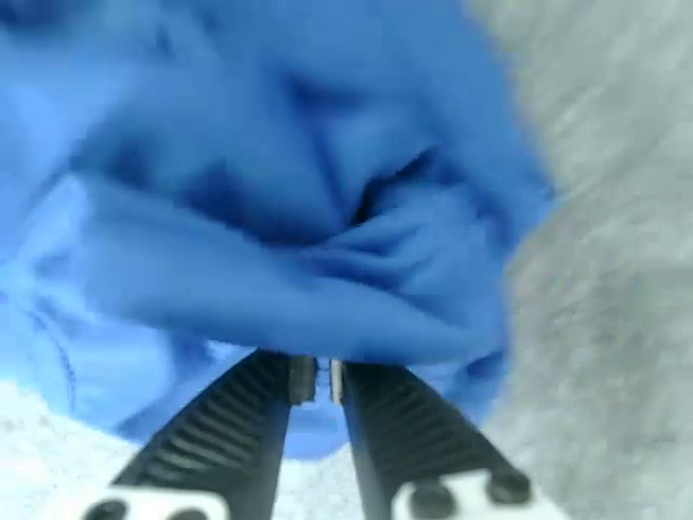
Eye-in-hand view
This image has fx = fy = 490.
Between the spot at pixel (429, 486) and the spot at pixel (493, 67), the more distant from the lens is the spot at pixel (493, 67).
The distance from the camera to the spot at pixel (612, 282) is 17.6 cm.
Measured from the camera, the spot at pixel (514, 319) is 18.2 cm away.
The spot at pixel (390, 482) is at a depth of 8.2 cm.
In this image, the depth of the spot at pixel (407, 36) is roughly 12.6 cm.
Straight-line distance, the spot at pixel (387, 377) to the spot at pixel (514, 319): 8.8 cm.
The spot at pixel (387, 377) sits 11.2 cm from the camera.
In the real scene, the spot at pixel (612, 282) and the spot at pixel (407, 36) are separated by 11.5 cm, point to point.
